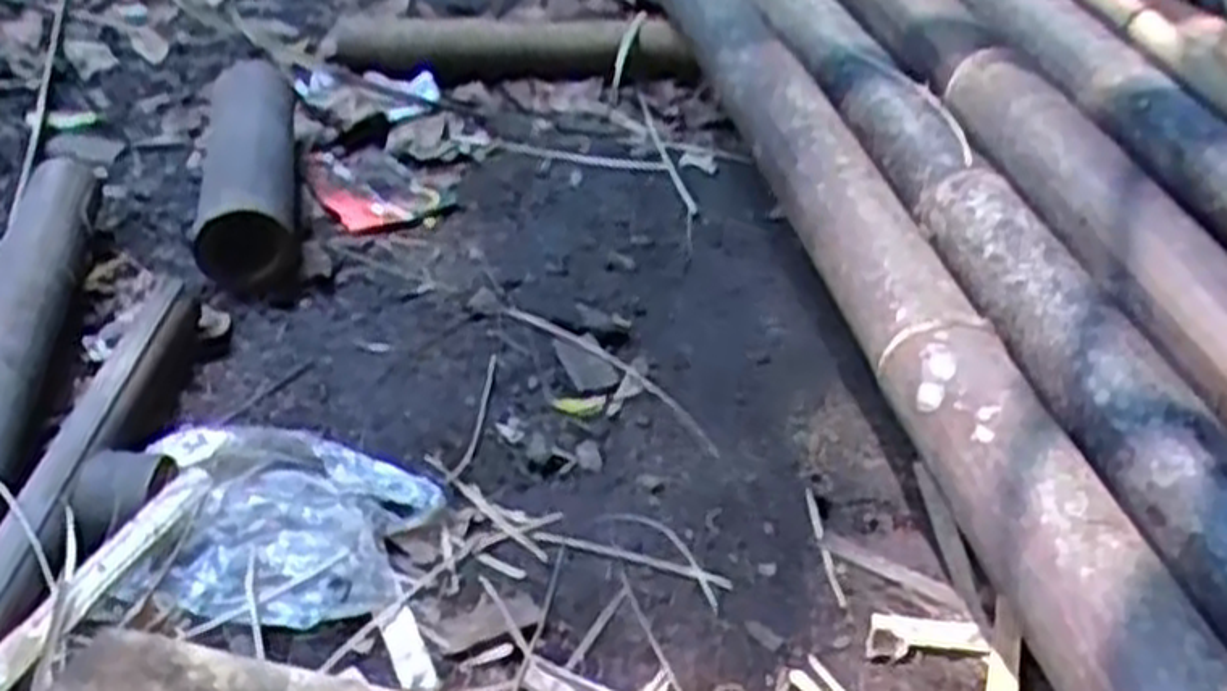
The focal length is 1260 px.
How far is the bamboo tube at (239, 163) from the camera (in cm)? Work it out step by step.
Edges: (247, 59), (245, 294)
Physical span: about 22.4 cm
Apparent span = sqrt((247 - 245)^2 + (294 - 59)^2) = 235 px
Distance from the camera = focal length * physical span / apparent span = 1260 * 22.4 / 235 = 120.1 cm
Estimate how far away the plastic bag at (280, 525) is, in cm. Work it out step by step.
Edges: (152, 447), (443, 504)
Physical span: about 20.8 cm
Apparent span = sqrt((443 - 152)^2 + (504 - 447)^2) = 297 px
Distance from the camera = focal length * physical span / apparent span = 1260 * 20.8 / 297 = 88.2 cm
